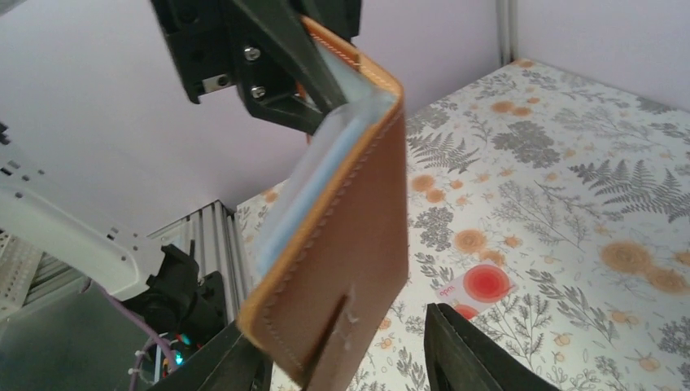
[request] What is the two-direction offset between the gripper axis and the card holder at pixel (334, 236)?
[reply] left 0.5 centimeters, up 2.8 centimeters
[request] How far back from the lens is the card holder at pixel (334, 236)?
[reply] approximately 8.3 centimeters
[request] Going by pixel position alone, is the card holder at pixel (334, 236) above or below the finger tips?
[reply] above
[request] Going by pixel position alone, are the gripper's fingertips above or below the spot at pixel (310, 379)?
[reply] above
